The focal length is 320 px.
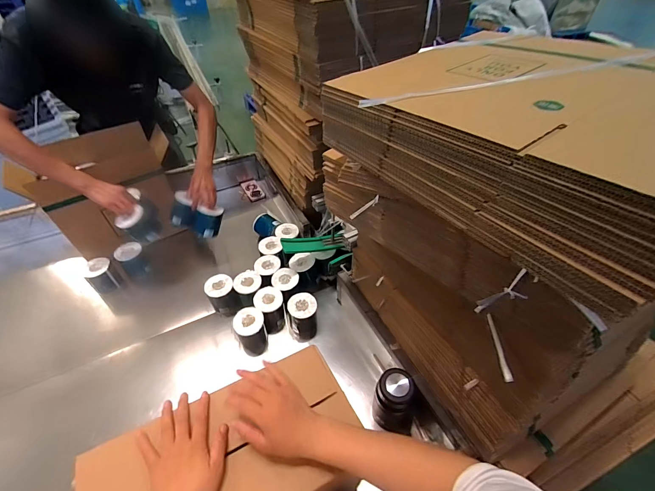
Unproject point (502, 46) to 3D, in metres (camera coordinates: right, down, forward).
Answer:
(0.364, -0.413, 0.660)

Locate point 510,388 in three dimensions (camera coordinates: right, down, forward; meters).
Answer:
(0.353, 0.277, 0.614)

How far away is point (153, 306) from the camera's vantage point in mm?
1190

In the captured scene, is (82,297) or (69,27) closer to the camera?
(69,27)

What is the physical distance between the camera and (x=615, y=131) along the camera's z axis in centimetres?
53.3

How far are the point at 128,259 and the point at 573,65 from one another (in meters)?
1.350

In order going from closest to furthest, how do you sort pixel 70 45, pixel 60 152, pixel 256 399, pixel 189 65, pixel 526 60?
pixel 256 399, pixel 526 60, pixel 70 45, pixel 60 152, pixel 189 65

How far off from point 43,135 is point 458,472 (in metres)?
2.804

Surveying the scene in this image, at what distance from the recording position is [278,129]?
115.6cm

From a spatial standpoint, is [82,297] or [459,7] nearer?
[459,7]

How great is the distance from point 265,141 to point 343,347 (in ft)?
2.857

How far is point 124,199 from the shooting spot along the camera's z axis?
1.007 meters

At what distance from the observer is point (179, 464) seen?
0.442 meters

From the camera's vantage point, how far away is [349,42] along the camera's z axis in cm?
81.2

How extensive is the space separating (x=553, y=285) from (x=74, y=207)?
165.8 centimetres

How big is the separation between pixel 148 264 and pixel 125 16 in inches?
31.04

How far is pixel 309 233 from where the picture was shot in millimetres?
1244

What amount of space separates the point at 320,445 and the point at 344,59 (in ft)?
2.843

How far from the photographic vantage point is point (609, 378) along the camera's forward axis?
85.5 cm

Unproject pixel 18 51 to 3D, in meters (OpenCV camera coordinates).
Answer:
(-0.838, -0.526, 0.863)

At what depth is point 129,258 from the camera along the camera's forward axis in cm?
116.5

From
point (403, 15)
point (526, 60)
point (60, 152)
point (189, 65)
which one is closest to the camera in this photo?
point (526, 60)

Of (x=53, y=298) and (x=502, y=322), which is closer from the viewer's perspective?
(x=502, y=322)
